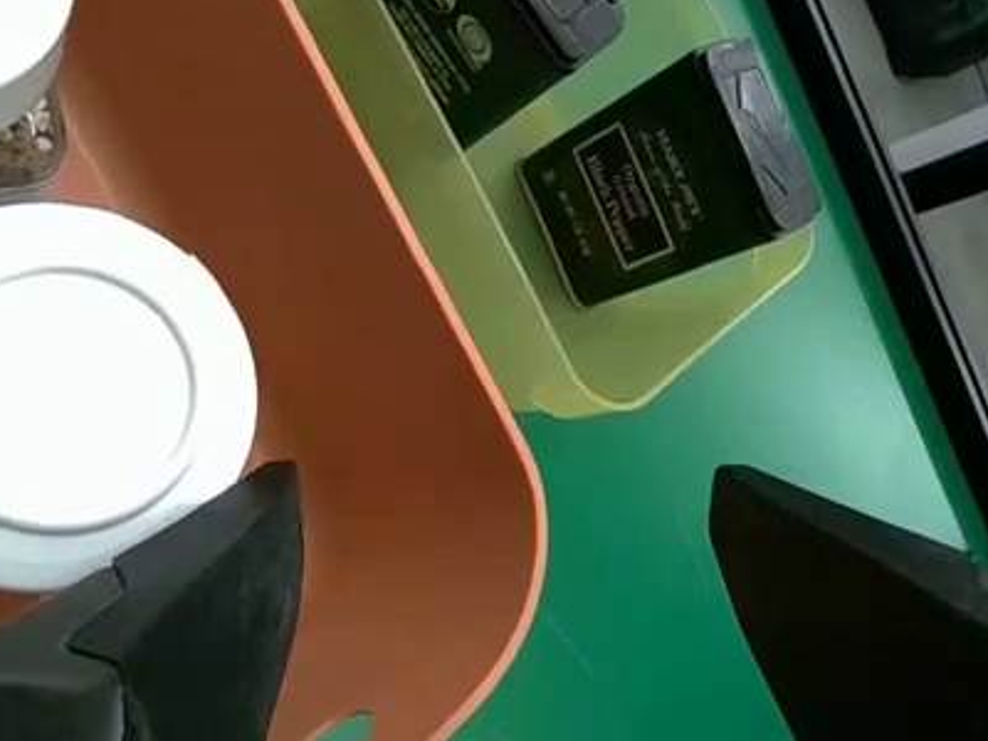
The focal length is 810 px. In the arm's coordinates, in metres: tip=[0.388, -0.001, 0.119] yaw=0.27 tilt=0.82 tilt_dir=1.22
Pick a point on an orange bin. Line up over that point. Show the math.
Orange bin: at (435, 445)
Where the gripper would land: (243, 538)
Offset right in the image ~ 0.023 m
Offset up in the image ~ 0.018 m
Image right, in the arm's axes = (cos(yaw), sin(yaw)) = (cos(0.27), sin(0.27)) = (0.964, 0.267)
Image up, in the arm's axes = (-sin(yaw), cos(yaw)) = (-0.267, 0.964)
Move = offset right * image right + offset up * image up = 0.023 * (0.964, 0.267) + 0.018 * (-0.267, 0.964) = (0.017, 0.023) m
Target = tip + move = (0.388, -0.001) + (0.017, 0.023) = (0.405, 0.022) m
Distance to move = sqrt(0.017**2 + 0.023**2) = 0.029 m
Already lined up (within 0.02 m)? 0.029 >= 0.02, so no
